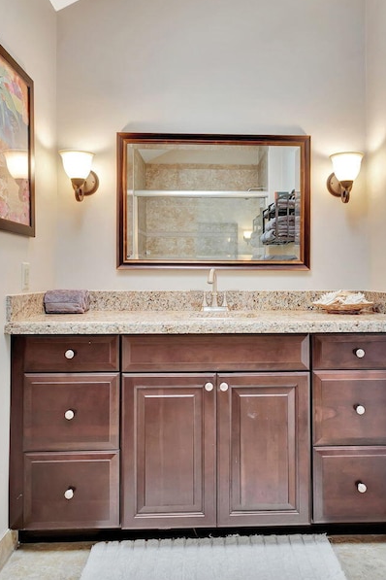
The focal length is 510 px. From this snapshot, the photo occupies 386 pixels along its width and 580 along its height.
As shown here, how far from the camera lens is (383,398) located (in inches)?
78.6

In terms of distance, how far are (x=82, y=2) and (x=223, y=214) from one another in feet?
4.18

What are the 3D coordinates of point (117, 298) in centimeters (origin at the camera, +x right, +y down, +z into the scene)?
(-37, 4, 256)

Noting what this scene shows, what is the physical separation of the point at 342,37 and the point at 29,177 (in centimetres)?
171

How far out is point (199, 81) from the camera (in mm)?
2531

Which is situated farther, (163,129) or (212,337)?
(163,129)

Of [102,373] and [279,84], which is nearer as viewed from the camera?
[102,373]

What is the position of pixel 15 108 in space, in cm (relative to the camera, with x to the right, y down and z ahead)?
(-70, -71, 200)

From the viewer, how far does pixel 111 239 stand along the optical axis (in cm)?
258

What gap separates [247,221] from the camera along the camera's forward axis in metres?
2.54

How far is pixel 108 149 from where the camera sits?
2560mm

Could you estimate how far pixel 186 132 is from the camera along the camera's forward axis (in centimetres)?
254

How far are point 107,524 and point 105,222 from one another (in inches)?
53.2

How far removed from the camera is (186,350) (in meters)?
2.00

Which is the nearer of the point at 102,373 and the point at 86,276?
the point at 102,373

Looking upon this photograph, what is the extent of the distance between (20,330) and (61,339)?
0.50ft

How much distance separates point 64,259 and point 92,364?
772 millimetres

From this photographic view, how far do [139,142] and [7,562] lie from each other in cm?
186

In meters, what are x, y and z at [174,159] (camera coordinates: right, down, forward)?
(-0.09, -0.66, 2.53)

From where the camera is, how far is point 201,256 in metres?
2.55

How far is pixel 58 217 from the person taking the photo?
8.47 ft
